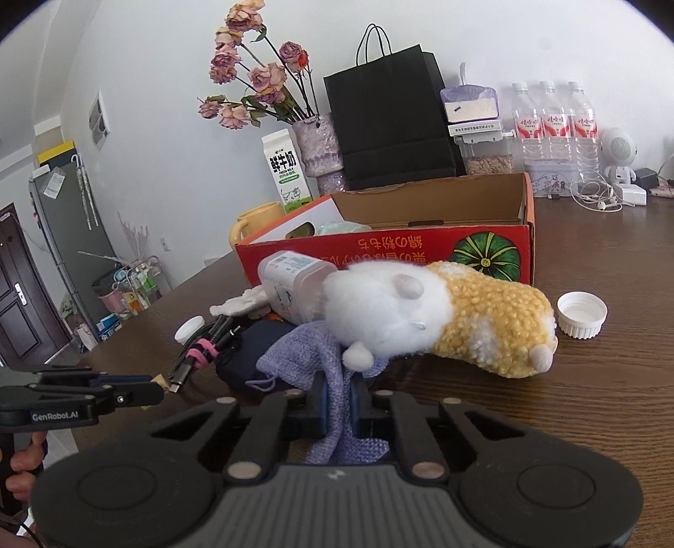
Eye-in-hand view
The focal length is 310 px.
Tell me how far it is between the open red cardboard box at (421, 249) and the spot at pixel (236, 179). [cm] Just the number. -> 98.4
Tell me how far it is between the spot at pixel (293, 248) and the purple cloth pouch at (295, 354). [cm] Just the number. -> 16.9
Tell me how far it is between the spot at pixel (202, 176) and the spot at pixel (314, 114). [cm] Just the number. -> 69.9
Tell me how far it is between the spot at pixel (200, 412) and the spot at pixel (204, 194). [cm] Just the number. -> 130.8
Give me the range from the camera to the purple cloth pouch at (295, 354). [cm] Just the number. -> 16.7
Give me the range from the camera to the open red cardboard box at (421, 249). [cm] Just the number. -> 24.2
